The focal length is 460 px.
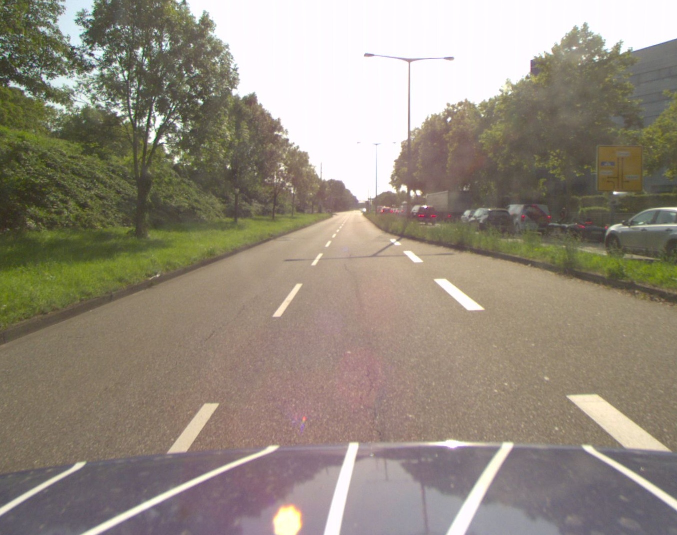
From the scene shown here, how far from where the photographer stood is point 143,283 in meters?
9.81

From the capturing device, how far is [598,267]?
9.28 m

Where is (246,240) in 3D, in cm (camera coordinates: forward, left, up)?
(1971, 391, 123)

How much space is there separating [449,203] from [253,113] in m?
25.7

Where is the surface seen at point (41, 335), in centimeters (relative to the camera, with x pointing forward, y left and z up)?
(647, 401, -88)

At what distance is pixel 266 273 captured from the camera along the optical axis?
12209 mm

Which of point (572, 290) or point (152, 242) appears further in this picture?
point (152, 242)

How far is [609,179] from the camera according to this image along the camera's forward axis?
980 inches

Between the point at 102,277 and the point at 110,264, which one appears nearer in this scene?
the point at 102,277

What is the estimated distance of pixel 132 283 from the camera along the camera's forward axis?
939cm

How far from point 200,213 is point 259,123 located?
7.77 meters

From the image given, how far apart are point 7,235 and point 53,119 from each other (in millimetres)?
78834

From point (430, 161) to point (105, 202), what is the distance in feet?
151

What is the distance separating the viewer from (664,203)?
43.3 metres

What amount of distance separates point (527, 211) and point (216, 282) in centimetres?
2213

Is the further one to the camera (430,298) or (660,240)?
(660,240)

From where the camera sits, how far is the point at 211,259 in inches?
552

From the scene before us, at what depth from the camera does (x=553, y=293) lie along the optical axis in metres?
8.46

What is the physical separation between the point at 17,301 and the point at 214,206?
1239 inches

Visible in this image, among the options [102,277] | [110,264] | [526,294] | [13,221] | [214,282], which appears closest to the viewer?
[526,294]

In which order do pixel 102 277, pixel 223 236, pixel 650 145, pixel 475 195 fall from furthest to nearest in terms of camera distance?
1. pixel 475 195
2. pixel 650 145
3. pixel 223 236
4. pixel 102 277

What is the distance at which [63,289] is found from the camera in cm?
838

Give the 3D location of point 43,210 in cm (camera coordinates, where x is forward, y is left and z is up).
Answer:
(1645, 1049, 209)
